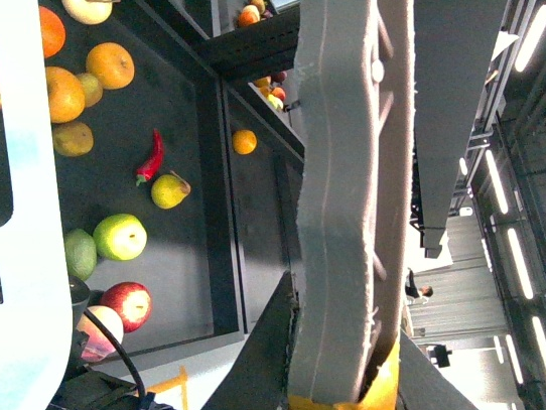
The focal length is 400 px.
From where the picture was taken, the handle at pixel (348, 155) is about 60 millimeters away.
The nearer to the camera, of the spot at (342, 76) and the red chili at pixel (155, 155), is the spot at (342, 76).
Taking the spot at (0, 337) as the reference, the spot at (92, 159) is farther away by 478 millimeters.
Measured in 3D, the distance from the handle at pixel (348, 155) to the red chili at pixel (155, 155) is 816 millimeters.
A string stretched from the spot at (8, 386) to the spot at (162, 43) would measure 881 millimeters.
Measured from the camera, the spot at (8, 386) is 192 millimeters away.
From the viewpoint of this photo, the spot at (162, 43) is 930 millimeters away.
